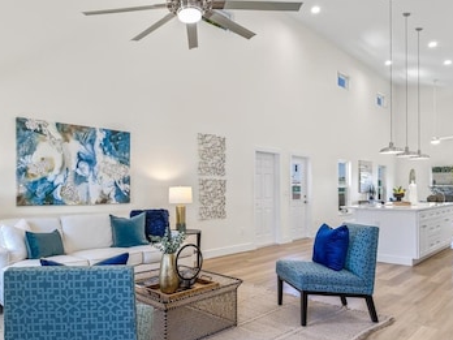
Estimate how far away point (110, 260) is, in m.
2.148
